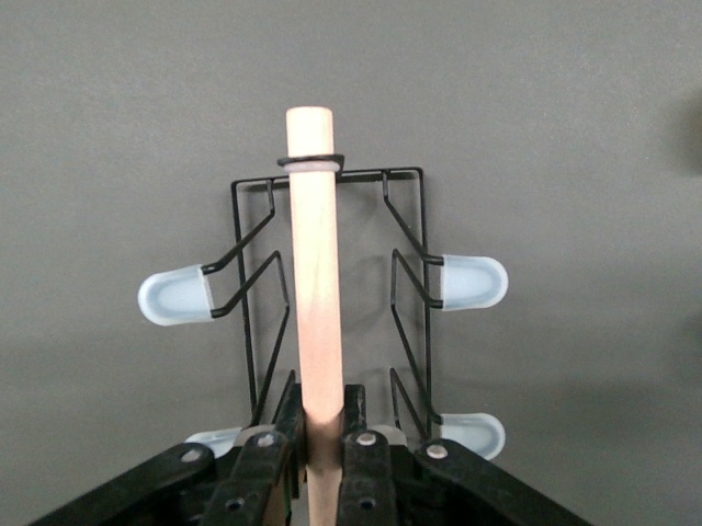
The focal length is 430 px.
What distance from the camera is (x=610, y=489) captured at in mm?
338

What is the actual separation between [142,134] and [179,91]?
0.041 meters

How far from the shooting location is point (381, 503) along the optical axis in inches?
3.41

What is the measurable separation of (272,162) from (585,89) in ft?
0.760

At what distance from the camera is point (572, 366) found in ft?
1.072

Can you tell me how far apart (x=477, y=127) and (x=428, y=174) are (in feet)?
0.160

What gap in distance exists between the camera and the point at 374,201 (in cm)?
31.2

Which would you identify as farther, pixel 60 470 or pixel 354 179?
pixel 60 470

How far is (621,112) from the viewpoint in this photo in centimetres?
30.6

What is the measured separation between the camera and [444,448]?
0.111 m

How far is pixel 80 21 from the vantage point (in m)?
0.295

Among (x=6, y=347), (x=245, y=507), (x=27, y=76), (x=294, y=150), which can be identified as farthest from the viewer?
(x=6, y=347)

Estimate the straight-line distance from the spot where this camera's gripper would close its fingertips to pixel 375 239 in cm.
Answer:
17.4

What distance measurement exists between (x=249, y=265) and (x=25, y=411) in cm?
20.9

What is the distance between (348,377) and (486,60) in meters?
0.253

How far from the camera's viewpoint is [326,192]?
0.122 m

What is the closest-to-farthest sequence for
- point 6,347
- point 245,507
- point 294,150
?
point 245,507
point 294,150
point 6,347

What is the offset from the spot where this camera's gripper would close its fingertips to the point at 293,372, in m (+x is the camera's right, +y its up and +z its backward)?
(-0.036, -0.017, -0.160)

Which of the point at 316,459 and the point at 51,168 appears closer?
the point at 316,459

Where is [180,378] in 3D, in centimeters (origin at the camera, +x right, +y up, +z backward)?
(-13.3, -8.5, -32.4)

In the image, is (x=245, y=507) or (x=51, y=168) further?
(x=51, y=168)

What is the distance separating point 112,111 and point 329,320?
272 millimetres

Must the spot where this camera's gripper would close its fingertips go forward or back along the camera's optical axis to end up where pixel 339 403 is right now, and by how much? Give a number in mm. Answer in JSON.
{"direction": "back", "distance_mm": 29}

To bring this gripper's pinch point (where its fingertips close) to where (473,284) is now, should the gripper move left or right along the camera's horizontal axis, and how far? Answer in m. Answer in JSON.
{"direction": "right", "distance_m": 0.050}

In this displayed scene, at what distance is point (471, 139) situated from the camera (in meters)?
0.307

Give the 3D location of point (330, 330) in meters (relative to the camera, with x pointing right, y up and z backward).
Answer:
(-0.007, -0.019, -0.130)

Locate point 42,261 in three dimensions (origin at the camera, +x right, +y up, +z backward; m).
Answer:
(-0.232, 0.005, -0.314)
